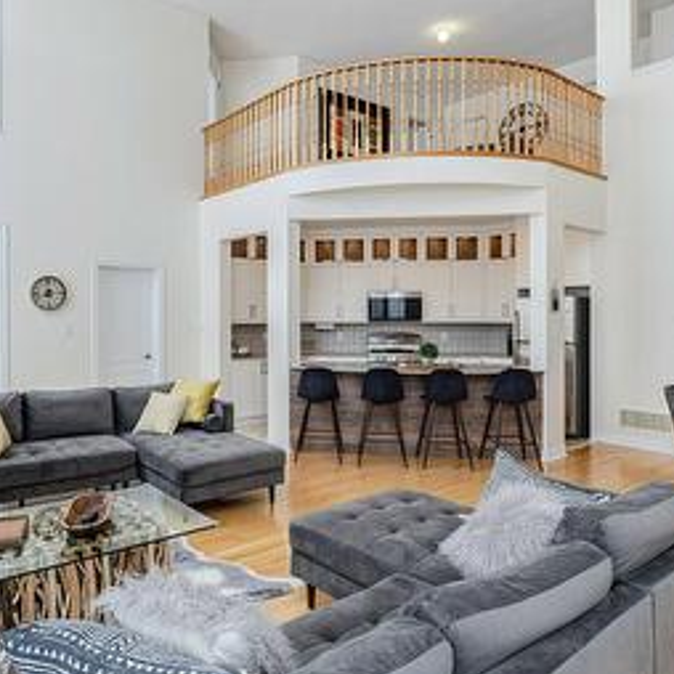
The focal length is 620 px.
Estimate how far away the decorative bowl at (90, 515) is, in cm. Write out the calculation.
Edge pixels: (87, 491), (87, 538)
True span ≈ 22.0 cm
Apparent span = 538 - 491 = 47 px
Depth = focal length * true span / apparent span = 620 * 22.0 / 47 = 290.2 cm
